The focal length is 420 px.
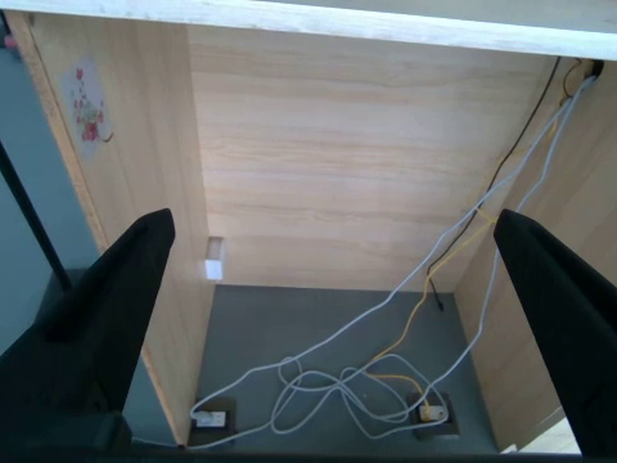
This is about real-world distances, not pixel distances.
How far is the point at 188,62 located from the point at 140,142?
0.979 ft

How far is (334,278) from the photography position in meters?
1.219

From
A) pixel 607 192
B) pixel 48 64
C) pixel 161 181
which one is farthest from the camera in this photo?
pixel 607 192

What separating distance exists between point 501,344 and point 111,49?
981 mm

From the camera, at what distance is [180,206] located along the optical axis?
2.503 feet

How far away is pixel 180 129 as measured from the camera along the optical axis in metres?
0.739

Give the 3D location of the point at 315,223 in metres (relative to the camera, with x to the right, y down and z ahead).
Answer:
(0.019, -0.018, 1.067)

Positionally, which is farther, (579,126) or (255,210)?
(255,210)

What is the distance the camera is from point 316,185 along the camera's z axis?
38.87 inches

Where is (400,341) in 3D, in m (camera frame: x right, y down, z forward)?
(0.247, 0.295, 1.157)

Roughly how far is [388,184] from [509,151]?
26.2 centimetres

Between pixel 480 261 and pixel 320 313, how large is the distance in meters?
0.441

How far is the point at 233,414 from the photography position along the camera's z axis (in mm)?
1007

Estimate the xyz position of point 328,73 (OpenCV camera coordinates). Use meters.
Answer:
(0.038, -0.289, 0.808)

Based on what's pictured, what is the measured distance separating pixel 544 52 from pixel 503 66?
1.873 ft

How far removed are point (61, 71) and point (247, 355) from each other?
87.6 cm

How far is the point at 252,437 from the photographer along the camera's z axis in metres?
0.982

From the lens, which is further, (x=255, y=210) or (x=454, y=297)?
(x=454, y=297)

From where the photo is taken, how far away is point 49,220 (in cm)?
120.9

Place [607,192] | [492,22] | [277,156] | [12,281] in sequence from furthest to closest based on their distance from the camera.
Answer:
1. [12,281]
2. [277,156]
3. [607,192]
4. [492,22]

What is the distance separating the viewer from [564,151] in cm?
84.1

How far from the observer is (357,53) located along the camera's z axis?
2.571 ft

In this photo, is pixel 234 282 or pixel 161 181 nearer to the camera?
pixel 161 181
